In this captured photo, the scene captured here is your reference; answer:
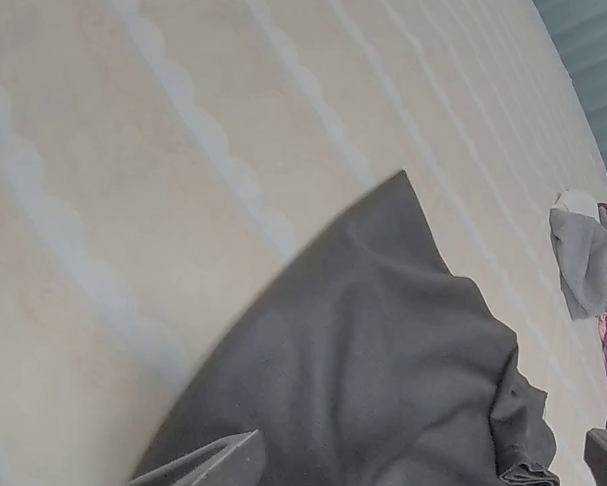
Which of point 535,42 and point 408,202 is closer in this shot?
point 408,202

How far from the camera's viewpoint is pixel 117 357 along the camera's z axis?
5.03 inches

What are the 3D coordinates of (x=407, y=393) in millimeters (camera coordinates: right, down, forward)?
(53, 81, 173)

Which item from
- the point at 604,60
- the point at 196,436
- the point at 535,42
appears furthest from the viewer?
the point at 604,60

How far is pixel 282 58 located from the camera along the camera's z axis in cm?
20.6

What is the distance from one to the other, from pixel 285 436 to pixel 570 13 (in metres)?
1.69

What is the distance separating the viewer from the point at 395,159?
24.0 cm

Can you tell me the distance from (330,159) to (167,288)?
11.6 cm

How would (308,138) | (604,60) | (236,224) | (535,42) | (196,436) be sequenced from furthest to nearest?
(604,60) → (535,42) → (308,138) → (236,224) → (196,436)

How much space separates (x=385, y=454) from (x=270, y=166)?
0.16 metres

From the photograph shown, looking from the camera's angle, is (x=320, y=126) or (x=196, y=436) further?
(x=320, y=126)

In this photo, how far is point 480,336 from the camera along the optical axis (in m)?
0.21

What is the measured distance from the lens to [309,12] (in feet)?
0.75

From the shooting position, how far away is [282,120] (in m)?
0.20

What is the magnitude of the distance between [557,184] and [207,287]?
1.804 feet

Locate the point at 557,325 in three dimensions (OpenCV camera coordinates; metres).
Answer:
(0.301, 0.100, 0.340)

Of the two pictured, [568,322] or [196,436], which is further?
[568,322]

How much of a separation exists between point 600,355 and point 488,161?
1.437 ft

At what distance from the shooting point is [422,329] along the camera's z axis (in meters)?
0.19

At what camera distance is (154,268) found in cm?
14.5

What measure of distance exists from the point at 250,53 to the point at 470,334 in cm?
22.1

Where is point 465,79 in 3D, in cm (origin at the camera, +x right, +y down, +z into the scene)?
(16.7, -18.7, 34.2)

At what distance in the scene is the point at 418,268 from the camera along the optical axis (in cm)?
20.6
